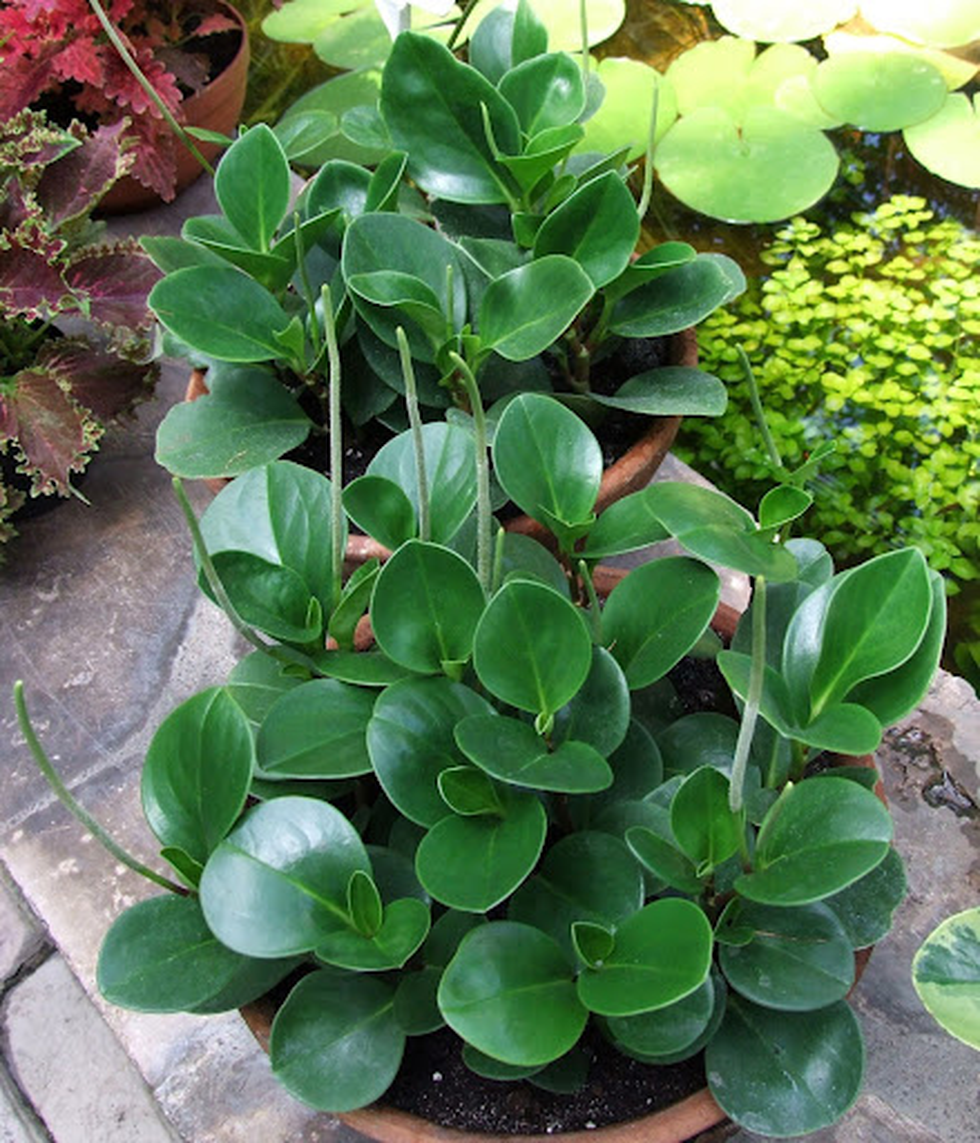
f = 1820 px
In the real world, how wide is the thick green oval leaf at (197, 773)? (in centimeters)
4.1
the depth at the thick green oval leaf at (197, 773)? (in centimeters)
71.3
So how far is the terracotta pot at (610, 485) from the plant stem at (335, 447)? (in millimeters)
206
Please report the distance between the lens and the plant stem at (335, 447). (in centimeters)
76.0
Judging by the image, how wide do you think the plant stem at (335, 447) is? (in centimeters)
0.5
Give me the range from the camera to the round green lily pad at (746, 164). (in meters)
1.374
